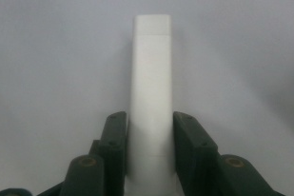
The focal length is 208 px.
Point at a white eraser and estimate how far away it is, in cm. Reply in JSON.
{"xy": [150, 95], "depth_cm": 8.0}
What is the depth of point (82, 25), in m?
0.129
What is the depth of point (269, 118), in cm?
11.0
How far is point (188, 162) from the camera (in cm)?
6.8
